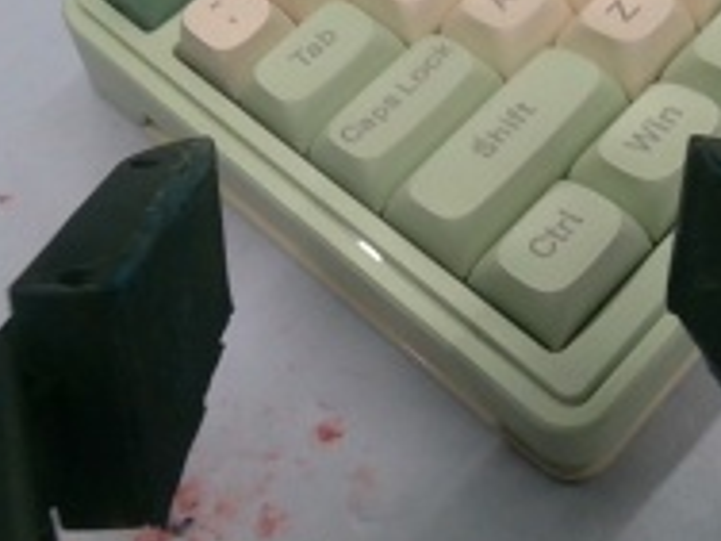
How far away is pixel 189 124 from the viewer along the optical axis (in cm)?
15.5

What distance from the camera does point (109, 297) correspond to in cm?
7.4

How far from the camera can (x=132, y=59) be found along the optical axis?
16.5 cm

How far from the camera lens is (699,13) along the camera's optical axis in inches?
5.38

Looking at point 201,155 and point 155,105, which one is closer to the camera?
point 201,155

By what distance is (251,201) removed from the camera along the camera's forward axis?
16.2 centimetres

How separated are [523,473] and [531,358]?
2.5 cm

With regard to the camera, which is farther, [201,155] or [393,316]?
[393,316]

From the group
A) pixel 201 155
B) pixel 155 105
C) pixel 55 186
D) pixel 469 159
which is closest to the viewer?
pixel 201 155

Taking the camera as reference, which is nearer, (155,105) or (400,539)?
(400,539)

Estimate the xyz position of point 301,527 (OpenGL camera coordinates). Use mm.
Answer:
(-10, -43, -140)

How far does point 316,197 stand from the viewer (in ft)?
0.464

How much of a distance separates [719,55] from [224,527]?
0.368 ft

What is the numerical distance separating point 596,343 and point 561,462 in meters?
0.020

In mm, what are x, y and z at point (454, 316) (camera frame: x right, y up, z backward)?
(14, -7, -127)

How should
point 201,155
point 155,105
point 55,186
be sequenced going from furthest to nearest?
point 55,186
point 155,105
point 201,155

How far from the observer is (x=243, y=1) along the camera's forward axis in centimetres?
15.3

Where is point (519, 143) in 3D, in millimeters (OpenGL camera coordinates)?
(25, 20, -128)

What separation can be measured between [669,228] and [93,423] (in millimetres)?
88

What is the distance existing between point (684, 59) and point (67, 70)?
15.1 cm

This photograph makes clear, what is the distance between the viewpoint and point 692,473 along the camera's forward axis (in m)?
0.127

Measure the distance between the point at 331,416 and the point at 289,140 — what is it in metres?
0.049

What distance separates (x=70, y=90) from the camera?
208mm
